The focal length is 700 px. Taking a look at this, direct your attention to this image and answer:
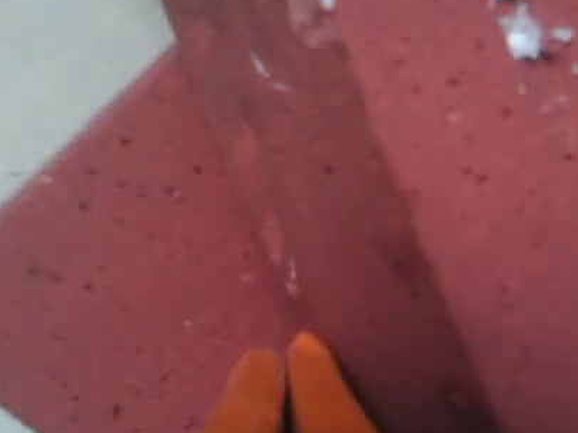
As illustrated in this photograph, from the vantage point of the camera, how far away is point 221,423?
0.296ft

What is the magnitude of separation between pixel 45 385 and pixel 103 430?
0.017 metres

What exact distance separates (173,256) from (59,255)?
2.4 cm

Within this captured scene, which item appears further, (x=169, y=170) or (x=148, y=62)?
(x=148, y=62)

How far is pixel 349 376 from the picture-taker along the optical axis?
0.391 feet

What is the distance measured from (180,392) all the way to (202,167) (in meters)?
0.052

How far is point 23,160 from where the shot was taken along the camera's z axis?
190 mm

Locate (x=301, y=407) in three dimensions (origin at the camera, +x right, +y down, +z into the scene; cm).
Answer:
(0.2, 2.6, 9.5)

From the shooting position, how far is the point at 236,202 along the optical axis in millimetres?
153

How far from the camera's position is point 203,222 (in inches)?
6.00

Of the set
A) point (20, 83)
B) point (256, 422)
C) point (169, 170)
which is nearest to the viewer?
point (256, 422)

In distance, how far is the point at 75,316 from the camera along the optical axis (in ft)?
0.501

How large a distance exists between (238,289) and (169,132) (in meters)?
0.038

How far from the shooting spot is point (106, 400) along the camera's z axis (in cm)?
15.8

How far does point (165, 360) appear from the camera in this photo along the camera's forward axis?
6.24 inches

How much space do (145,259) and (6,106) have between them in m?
0.067

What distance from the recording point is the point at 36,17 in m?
0.183

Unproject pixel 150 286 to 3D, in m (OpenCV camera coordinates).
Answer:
(-0.030, 0.015, 0.154)

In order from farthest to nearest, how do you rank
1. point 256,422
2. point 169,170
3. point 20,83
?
point 20,83 > point 169,170 > point 256,422

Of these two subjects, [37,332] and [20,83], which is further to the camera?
[20,83]

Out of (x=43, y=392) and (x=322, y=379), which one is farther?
(x=43, y=392)

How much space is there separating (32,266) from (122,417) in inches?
1.58

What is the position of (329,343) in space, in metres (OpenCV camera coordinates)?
(0.007, 0.022, 0.119)
